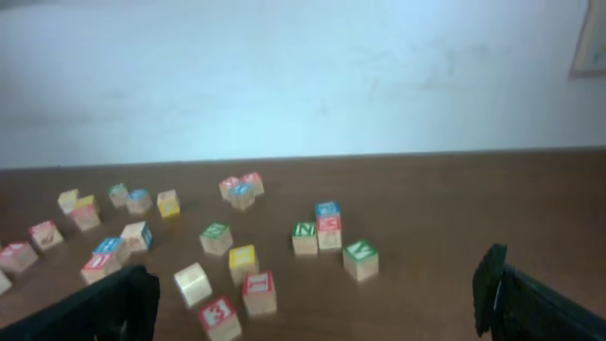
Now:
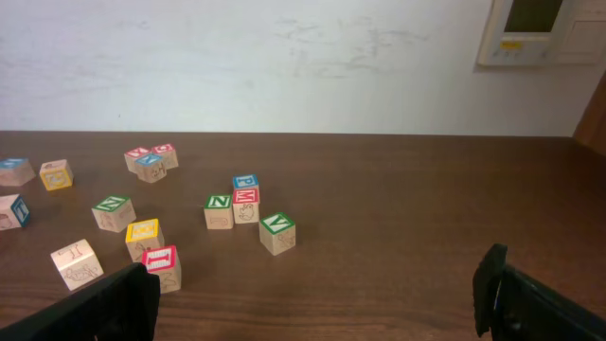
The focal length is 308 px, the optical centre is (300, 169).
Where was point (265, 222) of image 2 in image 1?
[349, 249]
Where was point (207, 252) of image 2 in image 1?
[297, 276]
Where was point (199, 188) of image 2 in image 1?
[285, 215]
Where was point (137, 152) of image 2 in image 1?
[229, 181]
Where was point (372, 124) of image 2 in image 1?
[450, 142]
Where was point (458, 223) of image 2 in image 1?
[557, 252]
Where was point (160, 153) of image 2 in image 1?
[249, 182]
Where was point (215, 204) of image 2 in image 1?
[301, 231]
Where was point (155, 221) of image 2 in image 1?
[251, 247]
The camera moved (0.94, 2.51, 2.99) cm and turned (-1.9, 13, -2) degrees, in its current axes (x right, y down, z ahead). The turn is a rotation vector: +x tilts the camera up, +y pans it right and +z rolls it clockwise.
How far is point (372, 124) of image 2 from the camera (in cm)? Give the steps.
In image 1: (450, 142)
Lens distortion: small
With the camera's turn undone = (450, 142) rotated by (1.9, -13, 2) degrees = (372, 138)
Disparity in y = 138 − 124 = 14 px
Pixels from centre = 138 − 169 = -31 px
Depth = (focal length × move down − pixels from centre × move ahead) ÷ disparity = (308 × 2.51 − (-31) × 2.99) ÷ 14 = (773.08 − (-92.69)) ÷ 14 = 865.77 ÷ 14 = 61.8 cm
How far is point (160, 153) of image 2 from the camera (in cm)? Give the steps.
In image 1: (249, 182)
Lens distortion: small
With the camera's turn undone = (249, 182) rotated by (1.9, -13, 2) degrees = (173, 169)
Disparity in y = 169 − 153 = 16 px
Pixels from centre = 169 − 169 = 0 px
Depth = (focal length × move down − pixels from centre × move ahead) ÷ disparity = (308 × 2.51 − 0 × 2.99) ÷ 16 = (773.08 − 0) ÷ 16 = 773.08 ÷ 16 = 48.3 cm
